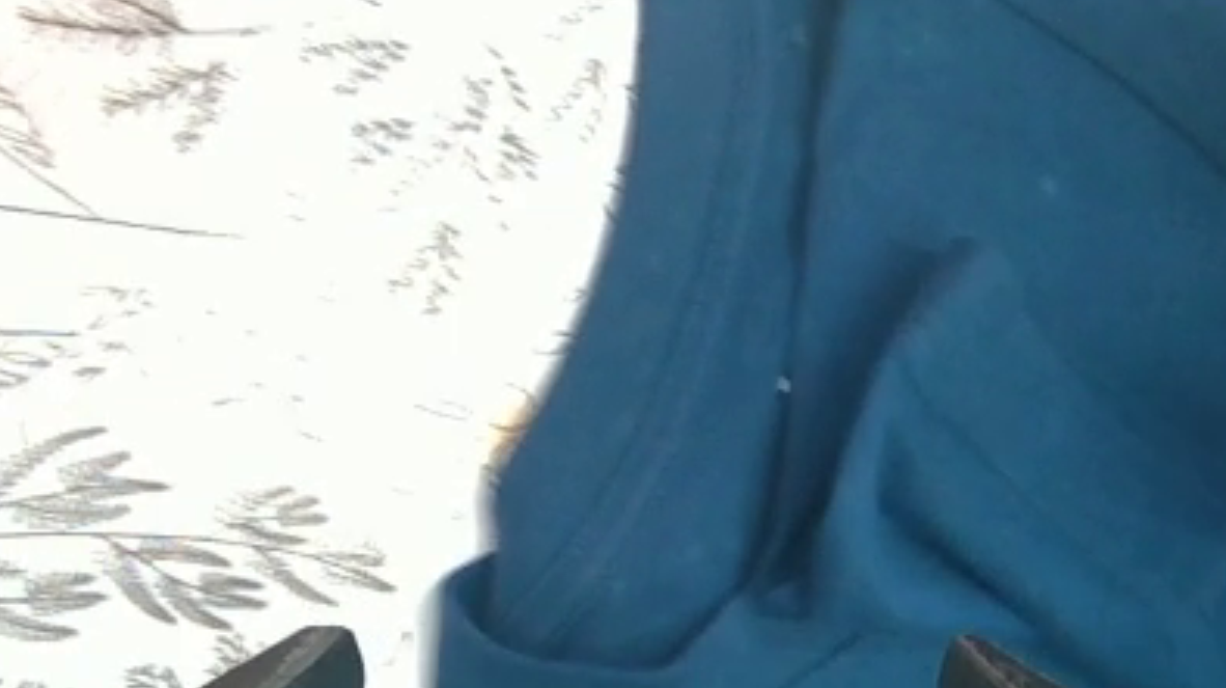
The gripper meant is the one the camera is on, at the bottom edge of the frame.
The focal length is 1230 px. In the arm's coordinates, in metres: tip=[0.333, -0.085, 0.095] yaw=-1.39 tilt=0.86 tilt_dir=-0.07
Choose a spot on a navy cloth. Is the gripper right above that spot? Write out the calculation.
Navy cloth: at (1043, 147)
Spot straight below the gripper: (535, 595)
Offset right in the image: about 0.099 m
Offset up in the image: about 0.085 m
Image right, in the arm's axes = (cos(yaw), sin(yaw)) = (cos(-1.39), sin(-1.39)) = (0.180, -0.984)
Image up, in the arm's axes = (-sin(yaw), cos(yaw)) = (0.984, 0.180)
Move = offset right * image right + offset up * image up = 0.099 * (0.180, -0.984) + 0.085 * (0.984, 0.180) = (0.101, -0.082) m
New position = tip + move = (0.333, -0.085) + (0.101, -0.082) = (0.434, -0.167) m
Length of the move = sqrt(0.101^2 + (-0.082)^2) = 0.130 m
Lined up (within 0.02 m)? 0.130 >= 0.02, so no
